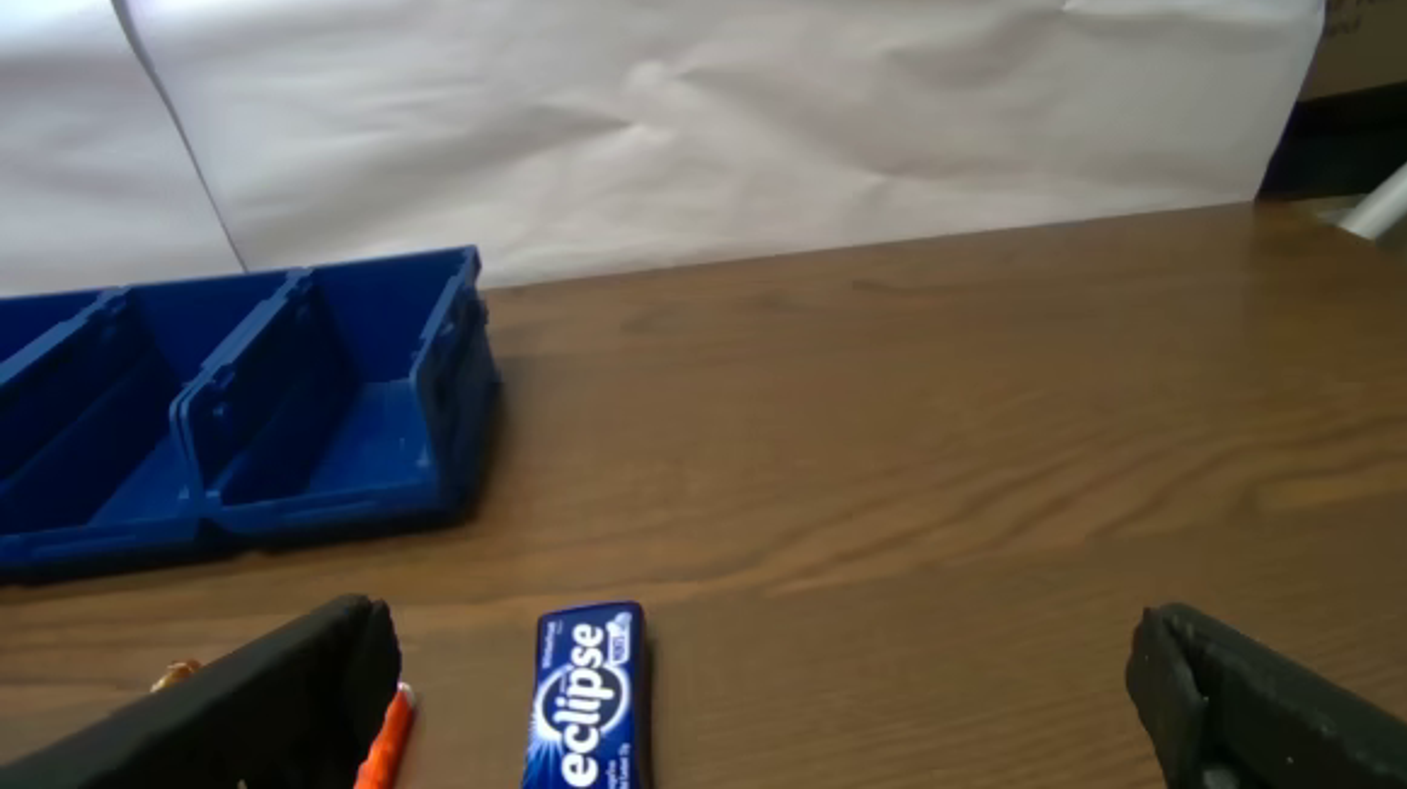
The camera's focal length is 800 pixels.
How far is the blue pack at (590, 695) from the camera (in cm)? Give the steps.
True size ≈ 3.8 cm
Opposite edges: (533, 695), (647, 695)
Size in the image = 647 − 533 = 114 px
Depth = focal length × true size / size in the image = 800 × 3.8 / 114 = 26.7 cm
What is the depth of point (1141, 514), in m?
0.351
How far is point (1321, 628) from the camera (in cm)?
29.3
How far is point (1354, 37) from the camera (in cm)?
69.0
